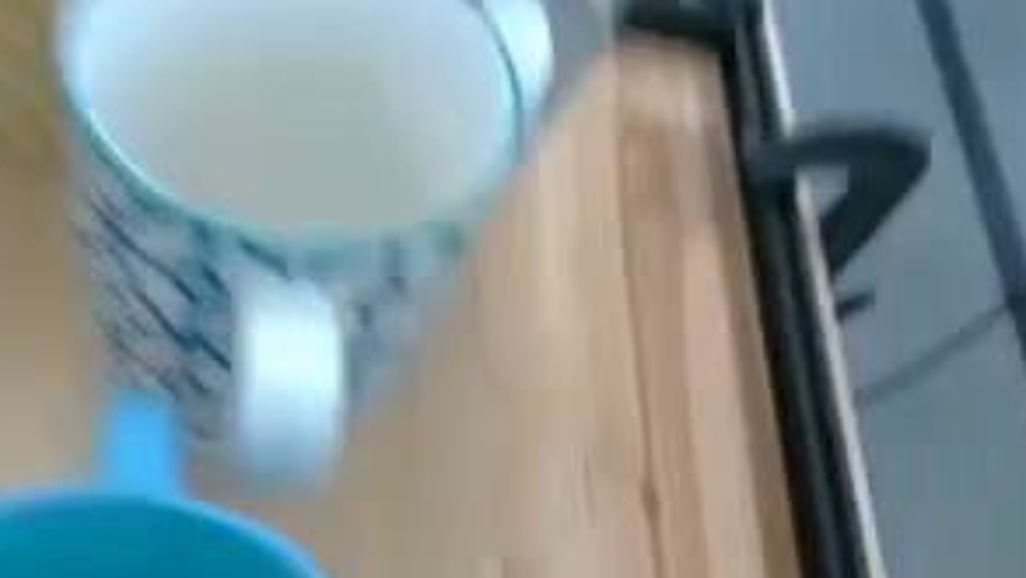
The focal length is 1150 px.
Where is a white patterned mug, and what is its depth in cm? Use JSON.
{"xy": [306, 89], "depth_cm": 21.8}
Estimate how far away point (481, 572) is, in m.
0.455
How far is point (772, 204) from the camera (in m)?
0.573
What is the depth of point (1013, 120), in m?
2.150
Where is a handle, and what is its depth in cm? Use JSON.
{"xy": [880, 155], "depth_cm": 57.3}
